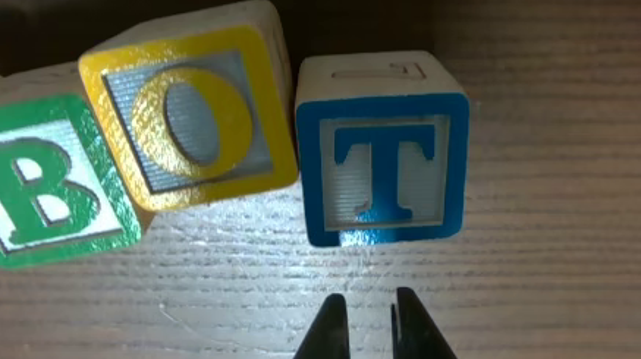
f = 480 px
Prompt: If this photo were flipped upside down, would the yellow-faced cube @ (185, 79) appear below the green cube @ (16, 161)?
Response: Yes

Prompt: Which is nearer to bumping into the bottom border of the picture: the green cube @ (16, 161) or the yellow-faced cube @ (185, 79)?
Response: The green cube

Prompt: If this photo is mirrored horizontally, which side of the yellow block @ (156, 54) will the green cube @ (16, 161) be on, right or left?
Response: Right

Prompt: Sliding the yellow-faced cube @ (185, 79) straight sideways out of the frame, which way is the longer trip, left or right?
Response: Right

Prompt: If something is placed just right of the green cube @ (16, 161) in the picture, is it on the side of the green cube @ (16, 161) that faces the yellow-faced cube @ (185, 79)?
Response: Yes

